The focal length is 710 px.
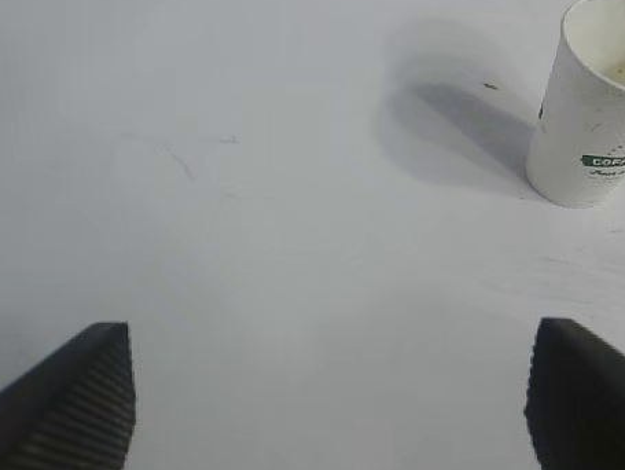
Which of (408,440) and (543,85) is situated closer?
(408,440)

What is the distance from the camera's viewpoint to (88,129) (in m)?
0.47

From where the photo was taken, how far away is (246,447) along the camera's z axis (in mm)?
354

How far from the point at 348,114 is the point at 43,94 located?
0.21 meters

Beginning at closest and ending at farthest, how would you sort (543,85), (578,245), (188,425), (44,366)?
(44,366) < (188,425) < (578,245) < (543,85)

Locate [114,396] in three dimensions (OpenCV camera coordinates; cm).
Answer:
(-3.1, 2.5, 11.5)

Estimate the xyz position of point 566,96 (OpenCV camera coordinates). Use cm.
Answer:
(13.8, -7.5, 37.8)

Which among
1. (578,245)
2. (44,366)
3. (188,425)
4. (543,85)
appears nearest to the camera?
(44,366)

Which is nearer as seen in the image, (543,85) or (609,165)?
(609,165)

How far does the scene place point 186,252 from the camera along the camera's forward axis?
41.8cm

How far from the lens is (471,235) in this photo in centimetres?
43.4

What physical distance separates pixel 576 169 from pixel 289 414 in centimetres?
21.5

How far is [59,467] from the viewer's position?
0.315ft

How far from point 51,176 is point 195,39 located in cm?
15.5

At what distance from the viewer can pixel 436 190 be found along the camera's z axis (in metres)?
0.45

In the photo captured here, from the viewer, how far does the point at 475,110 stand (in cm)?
49.8

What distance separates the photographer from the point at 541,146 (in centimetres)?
42.4

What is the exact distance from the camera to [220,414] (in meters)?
0.36

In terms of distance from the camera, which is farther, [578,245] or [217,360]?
[578,245]

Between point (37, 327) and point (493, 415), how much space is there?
0.24m

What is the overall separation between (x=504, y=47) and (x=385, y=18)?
96 mm

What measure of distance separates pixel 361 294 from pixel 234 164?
0.406ft

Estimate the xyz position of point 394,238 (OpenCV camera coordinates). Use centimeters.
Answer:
(5.0, 0.2, 43.0)
